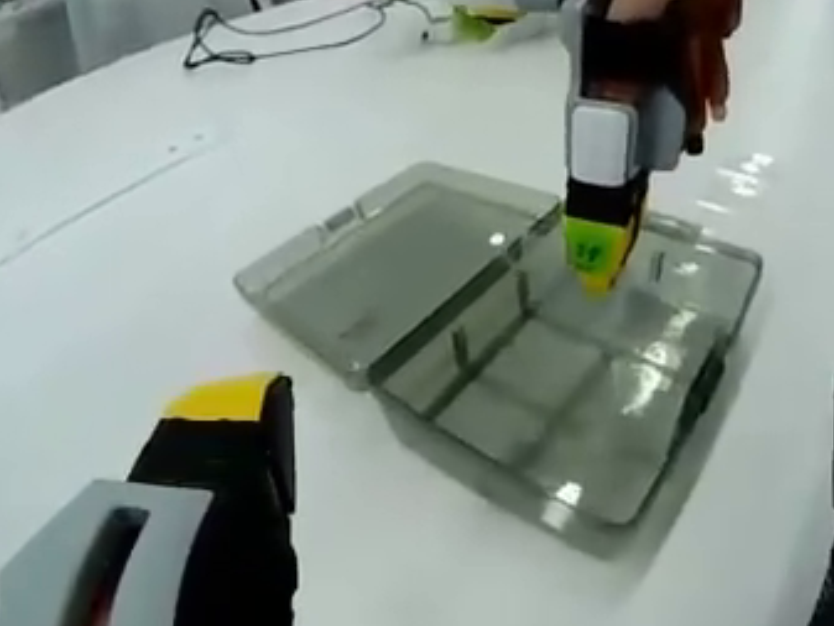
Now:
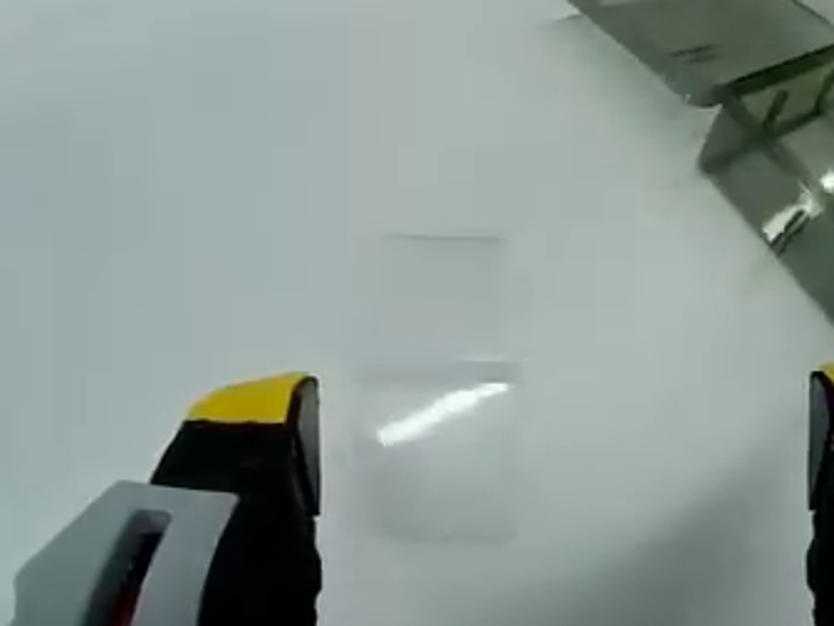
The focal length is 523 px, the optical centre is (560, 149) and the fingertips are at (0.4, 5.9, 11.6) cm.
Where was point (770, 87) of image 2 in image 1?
[438, 336]
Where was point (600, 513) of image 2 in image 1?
out of view
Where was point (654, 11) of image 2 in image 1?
[323, 286]
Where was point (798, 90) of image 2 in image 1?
[477, 318]
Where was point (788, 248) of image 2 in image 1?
[518, 482]
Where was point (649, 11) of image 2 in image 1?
[319, 288]
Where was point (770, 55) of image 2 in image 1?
[431, 302]
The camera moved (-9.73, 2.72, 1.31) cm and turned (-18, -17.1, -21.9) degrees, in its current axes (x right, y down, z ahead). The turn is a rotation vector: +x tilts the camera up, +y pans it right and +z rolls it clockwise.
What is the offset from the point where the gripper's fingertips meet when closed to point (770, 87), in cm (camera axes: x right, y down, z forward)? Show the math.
Match in image 1: (438, 336)
Lens distortion: too large to triangulate
Depth ≈ 22.7 cm
Right of the camera ≈ 9.7 cm
Down from the camera ≈ -2.9 cm
From the fingertips = (right, down, depth) - fingertips = (9.7, -2.9, 22.7) - (0.4, 5.9, 11.6) = (9.3, -8.8, 11.1) cm
Between the fingers? no
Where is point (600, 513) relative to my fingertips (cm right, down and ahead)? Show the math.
Match in image 1: out of view, so can't triangulate
Depth ≈ 12.9 cm
Right of the camera ≈ 1.2 cm
Down from the camera ≈ 10.9 cm
From the fingertips = (right, down, depth) - fingertips = (1.2, 10.9, 12.9) - (0.4, 5.9, 11.6) = (0.8, 5.0, 1.3) cm
Between the fingers? no
